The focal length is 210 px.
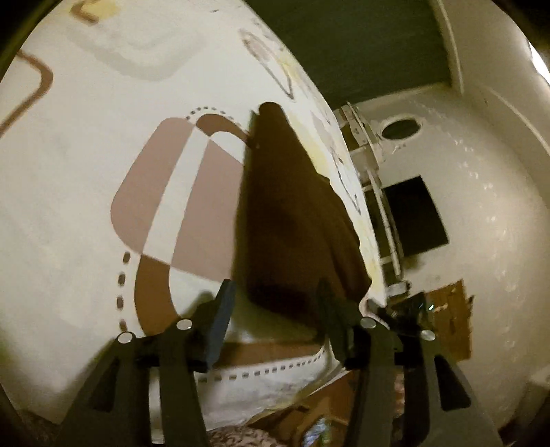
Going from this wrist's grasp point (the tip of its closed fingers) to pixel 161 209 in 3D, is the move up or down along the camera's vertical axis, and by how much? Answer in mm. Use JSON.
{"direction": "up", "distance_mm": 48}

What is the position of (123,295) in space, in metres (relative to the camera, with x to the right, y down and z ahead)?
(-0.076, 0.032, 0.080)

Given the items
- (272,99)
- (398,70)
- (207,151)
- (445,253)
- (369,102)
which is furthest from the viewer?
(369,102)

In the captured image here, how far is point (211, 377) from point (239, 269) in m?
0.081

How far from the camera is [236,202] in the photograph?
176 millimetres

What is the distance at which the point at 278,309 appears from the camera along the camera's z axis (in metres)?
0.168

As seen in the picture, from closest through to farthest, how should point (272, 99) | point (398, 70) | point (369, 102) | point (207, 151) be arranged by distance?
1. point (207, 151)
2. point (272, 99)
3. point (398, 70)
4. point (369, 102)

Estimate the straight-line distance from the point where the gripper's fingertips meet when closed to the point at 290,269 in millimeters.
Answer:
22

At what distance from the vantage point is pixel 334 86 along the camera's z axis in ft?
7.372

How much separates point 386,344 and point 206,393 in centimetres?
10.5

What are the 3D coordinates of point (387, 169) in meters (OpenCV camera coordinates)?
(1.328, -0.734, 2.200)

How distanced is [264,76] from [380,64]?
9.090 feet

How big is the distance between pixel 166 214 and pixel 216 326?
75mm

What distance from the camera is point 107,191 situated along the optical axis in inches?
3.37

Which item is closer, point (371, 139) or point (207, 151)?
point (207, 151)

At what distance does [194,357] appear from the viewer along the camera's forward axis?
0.212 ft

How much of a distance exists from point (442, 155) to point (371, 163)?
0.977 m

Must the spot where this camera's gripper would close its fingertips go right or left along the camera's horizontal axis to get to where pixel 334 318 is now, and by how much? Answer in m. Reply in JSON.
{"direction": "right", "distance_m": 0.027}

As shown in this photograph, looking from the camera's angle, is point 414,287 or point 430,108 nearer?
point 414,287

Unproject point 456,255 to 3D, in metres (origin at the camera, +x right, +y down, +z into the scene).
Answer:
(1.672, 0.229, 1.414)

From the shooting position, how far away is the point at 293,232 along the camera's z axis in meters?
0.164

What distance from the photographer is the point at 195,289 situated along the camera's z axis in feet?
0.389

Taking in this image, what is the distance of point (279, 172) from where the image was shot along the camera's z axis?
0.188 meters

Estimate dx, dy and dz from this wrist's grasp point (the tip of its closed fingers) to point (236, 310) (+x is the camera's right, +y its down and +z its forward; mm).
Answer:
(-28, 21, 9)

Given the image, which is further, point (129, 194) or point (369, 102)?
point (369, 102)

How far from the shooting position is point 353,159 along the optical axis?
2.172 meters

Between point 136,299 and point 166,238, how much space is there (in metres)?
0.041
